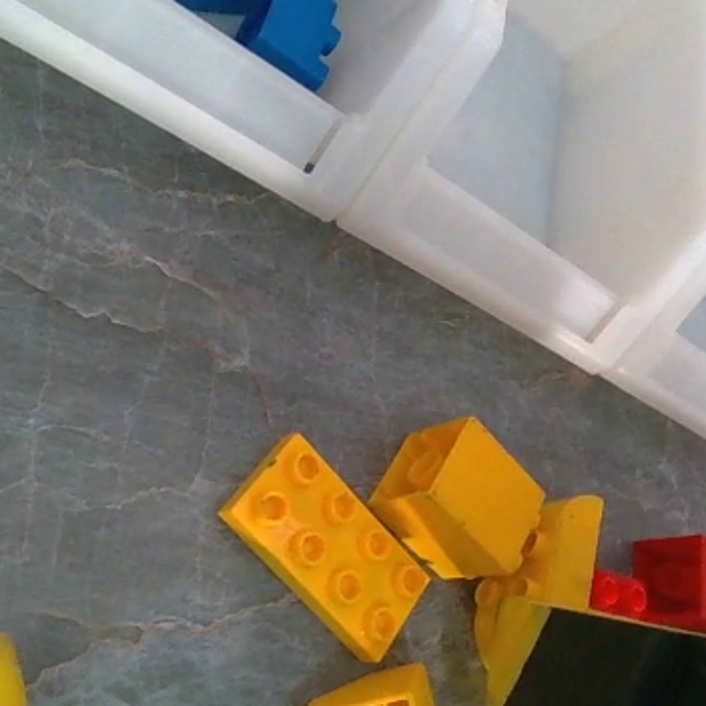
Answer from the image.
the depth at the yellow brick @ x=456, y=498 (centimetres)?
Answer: It's 23.1 centimetres away.
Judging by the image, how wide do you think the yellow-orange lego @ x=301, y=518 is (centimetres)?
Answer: Approximately 3.2 centimetres.
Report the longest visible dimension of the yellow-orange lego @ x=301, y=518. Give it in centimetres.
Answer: Roughly 6.3 centimetres at its longest.
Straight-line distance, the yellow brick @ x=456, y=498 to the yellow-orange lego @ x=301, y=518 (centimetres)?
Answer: Around 4.5 centimetres.
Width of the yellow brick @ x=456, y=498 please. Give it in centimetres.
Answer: It's about 5.1 centimetres across.
